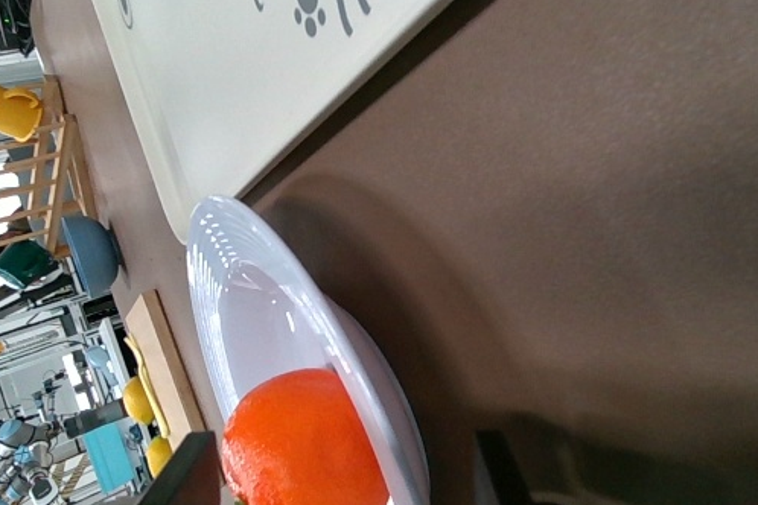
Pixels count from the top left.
Along the approach axis only, how far from the fingertips to the orange located at column 300, row 469?
About 1.4 inches along the axis.
For alignment with the plate located at column 267, row 324, is a left correction of the hand required? Yes or no?
Yes.
you need to point at the orange located at column 300, row 469 - up or down in your camera picture?
Move the hand down.
Camera view: the orange located at column 300, row 469 left or right of the gripper?
For the orange located at column 300, row 469, it's left.
how far in front of the tool tip is the plate located at column 267, row 324, along the approach
Approximately 4.9 inches.
